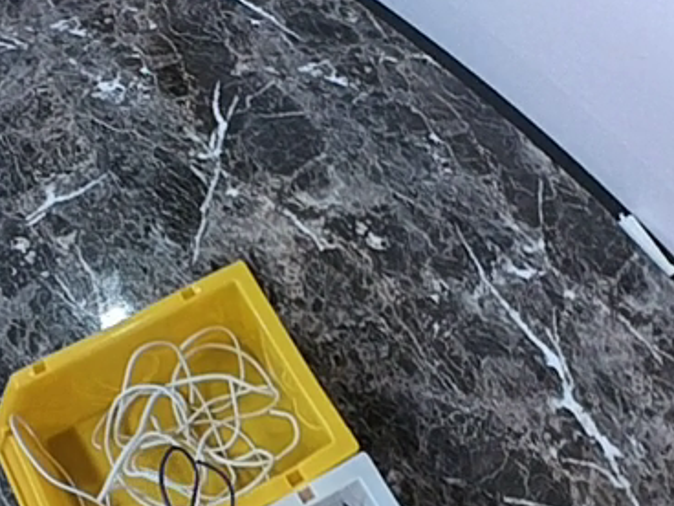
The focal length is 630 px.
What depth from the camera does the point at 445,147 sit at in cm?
48.5

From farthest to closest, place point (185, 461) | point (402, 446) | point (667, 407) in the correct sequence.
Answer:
point (667, 407) > point (402, 446) > point (185, 461)

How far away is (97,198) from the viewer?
44.0 centimetres

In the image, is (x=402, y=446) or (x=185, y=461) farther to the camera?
(x=402, y=446)

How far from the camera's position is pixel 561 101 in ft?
1.617

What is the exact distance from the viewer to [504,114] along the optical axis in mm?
537

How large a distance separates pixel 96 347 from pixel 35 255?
0.151 meters

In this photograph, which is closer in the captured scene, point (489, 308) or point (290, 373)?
point (290, 373)

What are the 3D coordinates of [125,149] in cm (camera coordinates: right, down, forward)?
(-16.3, -8.2, 46.4)

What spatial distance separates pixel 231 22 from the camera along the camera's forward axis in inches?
21.44

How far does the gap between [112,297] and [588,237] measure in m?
0.349

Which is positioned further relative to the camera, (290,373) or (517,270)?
(517,270)

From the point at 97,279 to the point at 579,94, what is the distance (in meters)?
0.392

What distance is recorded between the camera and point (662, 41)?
0.384 metres

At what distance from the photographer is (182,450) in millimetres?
342

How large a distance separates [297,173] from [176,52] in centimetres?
17.2

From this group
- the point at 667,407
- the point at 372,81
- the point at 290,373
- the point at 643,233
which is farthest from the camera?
the point at 372,81

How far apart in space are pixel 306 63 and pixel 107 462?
0.356 m

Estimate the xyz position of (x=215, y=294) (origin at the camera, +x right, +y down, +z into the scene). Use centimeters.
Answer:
(-6.4, 2.1, 32.5)

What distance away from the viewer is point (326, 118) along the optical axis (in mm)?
491

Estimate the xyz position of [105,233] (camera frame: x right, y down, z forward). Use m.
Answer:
(-0.164, -0.015, 0.425)

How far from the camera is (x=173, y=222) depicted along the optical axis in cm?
43.4

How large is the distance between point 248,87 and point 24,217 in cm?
20.7
